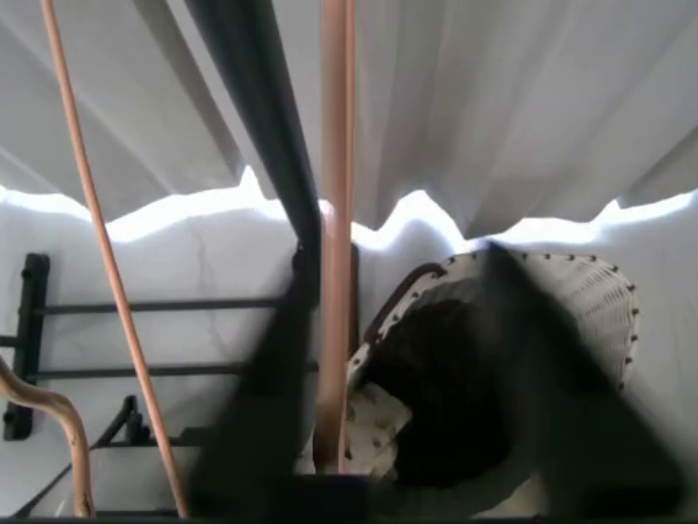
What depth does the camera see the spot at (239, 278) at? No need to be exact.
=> The camera is 110 cm from the spot at (239, 278).
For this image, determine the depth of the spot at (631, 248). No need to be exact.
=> Depth: 112 cm.
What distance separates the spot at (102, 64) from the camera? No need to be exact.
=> It's 60 cm away.
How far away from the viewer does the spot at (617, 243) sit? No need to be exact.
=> 113 cm or so.
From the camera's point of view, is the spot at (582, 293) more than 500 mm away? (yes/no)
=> yes
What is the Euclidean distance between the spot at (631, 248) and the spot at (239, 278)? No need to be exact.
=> approx 95 cm
